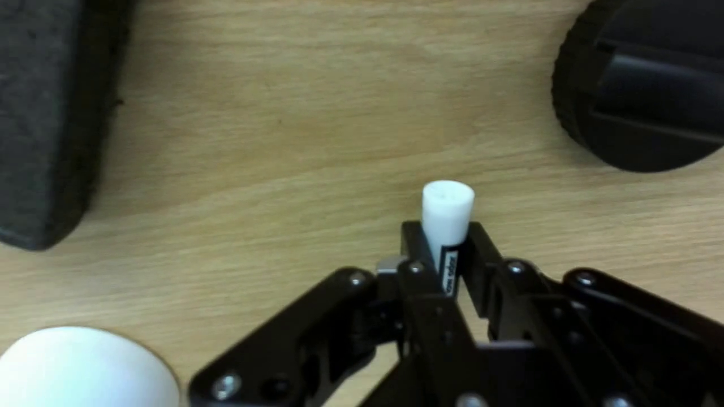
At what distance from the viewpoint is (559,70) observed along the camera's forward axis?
0.147 metres

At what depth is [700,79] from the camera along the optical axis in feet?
0.318

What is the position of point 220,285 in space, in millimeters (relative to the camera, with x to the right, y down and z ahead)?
(-68, 38, 195)

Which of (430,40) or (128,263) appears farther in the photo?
(128,263)

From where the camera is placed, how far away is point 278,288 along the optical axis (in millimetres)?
197

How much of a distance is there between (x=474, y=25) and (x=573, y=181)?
78mm

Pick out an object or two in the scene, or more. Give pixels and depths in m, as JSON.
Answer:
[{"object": "white bottle", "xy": [85, 368], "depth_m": 0.189}, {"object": "dark block", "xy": [42, 124], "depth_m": 0.129}]

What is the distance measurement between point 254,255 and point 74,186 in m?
0.073

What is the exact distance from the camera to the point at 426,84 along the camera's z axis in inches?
6.01

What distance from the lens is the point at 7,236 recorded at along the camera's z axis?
146 mm

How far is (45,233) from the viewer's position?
0.485 ft

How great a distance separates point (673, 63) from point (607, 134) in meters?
0.046

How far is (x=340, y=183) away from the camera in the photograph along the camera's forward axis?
0.171 meters

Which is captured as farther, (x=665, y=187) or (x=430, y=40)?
(x=665, y=187)

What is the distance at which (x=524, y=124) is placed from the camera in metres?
0.161

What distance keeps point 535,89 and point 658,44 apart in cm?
3.8

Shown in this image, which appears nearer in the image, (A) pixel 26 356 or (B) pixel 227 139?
(B) pixel 227 139

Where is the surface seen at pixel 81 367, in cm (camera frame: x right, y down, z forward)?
(-12.8, 7.4, 18.8)
